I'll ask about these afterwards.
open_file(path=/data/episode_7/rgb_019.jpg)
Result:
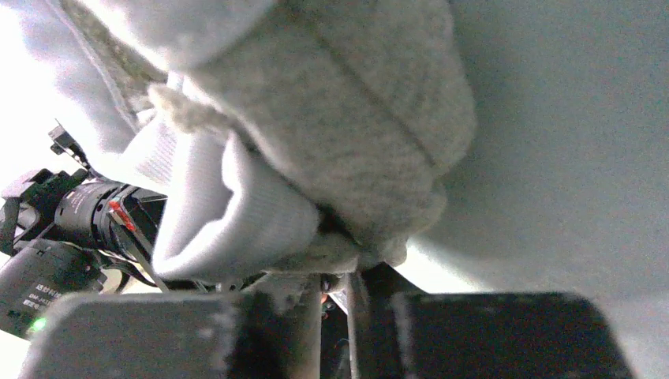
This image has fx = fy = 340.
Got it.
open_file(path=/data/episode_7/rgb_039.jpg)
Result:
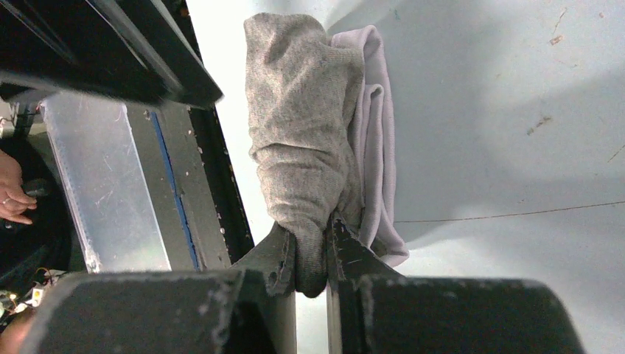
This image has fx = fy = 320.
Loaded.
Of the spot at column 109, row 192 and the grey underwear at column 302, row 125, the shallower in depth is the grey underwear at column 302, row 125.
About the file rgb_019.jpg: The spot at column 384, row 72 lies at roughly 6.5 cm from the camera.
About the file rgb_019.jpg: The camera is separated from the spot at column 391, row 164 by 7.5 cm.
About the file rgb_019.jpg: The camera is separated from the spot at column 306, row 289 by 9.0 cm.
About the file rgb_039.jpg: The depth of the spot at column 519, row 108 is 10.9 cm.
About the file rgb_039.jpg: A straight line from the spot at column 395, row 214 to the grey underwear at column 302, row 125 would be 6.7 cm long.
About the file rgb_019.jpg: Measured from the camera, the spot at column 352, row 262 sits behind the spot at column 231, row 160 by 2.3 cm.
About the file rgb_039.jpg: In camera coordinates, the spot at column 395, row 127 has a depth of 14.2 cm.
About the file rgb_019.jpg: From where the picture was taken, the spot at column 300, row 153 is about 7.3 cm away.
